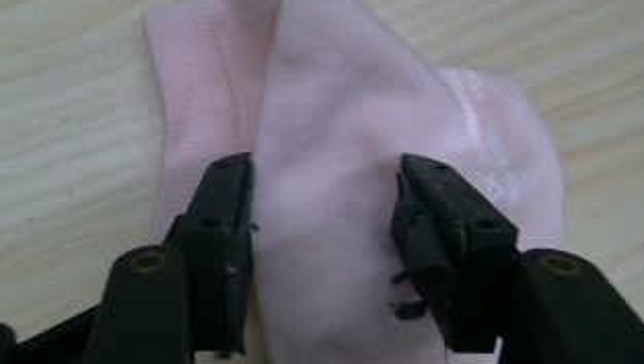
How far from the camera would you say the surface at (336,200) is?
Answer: 9.8 centimetres
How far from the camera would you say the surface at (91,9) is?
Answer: 11.9 centimetres
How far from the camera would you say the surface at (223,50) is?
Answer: 10.8 centimetres
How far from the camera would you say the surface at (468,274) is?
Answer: 7.3 centimetres
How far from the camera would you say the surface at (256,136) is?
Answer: 10.0 centimetres
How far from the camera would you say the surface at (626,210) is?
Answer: 13.6 centimetres
